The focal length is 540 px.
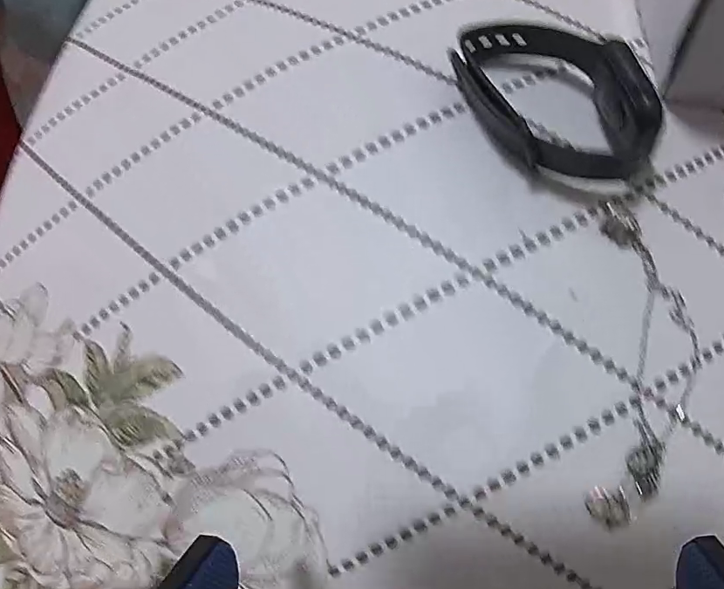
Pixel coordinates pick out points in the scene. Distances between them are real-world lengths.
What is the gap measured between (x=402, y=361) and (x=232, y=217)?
0.08 metres

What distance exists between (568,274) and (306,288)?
8.1 cm

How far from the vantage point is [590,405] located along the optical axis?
0.14 m

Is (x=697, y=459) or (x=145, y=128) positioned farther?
(x=145, y=128)

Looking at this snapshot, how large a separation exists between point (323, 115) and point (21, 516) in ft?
0.62

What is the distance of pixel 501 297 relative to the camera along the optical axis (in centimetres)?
15.6

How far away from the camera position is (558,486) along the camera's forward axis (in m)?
0.14

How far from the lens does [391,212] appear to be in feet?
0.56

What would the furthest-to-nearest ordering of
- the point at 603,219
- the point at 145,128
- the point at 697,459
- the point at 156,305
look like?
the point at 145,128 → the point at 156,305 → the point at 603,219 → the point at 697,459

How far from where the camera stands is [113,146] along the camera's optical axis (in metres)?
0.21

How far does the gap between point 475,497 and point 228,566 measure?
0.237 feet

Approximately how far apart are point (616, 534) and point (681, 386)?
4.9cm

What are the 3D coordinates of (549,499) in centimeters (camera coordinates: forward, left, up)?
(13.6, -5.2, -5.7)

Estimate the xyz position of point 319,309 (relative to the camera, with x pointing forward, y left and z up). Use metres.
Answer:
(0.166, 0.013, -0.004)

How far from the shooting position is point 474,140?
0.17 metres

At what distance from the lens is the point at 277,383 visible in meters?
0.16

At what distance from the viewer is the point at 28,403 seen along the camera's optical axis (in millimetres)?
179

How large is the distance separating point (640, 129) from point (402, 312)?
0.299 feet

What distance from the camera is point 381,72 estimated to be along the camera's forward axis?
0.19m

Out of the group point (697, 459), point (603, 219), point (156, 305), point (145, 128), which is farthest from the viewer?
point (145, 128)

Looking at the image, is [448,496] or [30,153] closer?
[448,496]

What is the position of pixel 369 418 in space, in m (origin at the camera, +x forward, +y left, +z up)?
(0.153, -0.002, -0.036)
